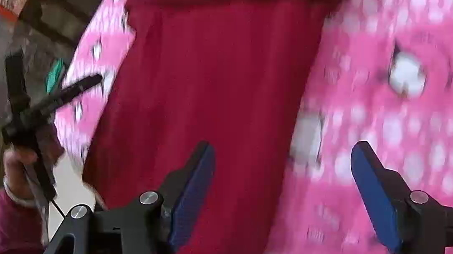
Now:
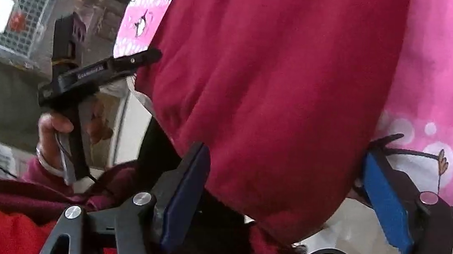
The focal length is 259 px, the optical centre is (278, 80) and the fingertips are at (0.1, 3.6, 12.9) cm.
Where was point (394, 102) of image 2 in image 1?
[268, 245]
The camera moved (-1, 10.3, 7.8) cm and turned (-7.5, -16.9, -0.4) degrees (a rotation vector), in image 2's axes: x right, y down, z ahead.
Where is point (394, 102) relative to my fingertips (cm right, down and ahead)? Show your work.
Match in image 1: (268, 245)
Lens distortion: too large to triangulate
Estimated depth: about 11.9 cm
Right of the camera: about 5.8 cm
Down from the camera: about 1.1 cm
From the fingertips = (right, down, depth) - fingertips = (5.8, 1.1, 11.9) - (0.1, 3.6, 12.9) = (5.7, -2.5, -1.0) cm
Is that point where the fingertips would close? no
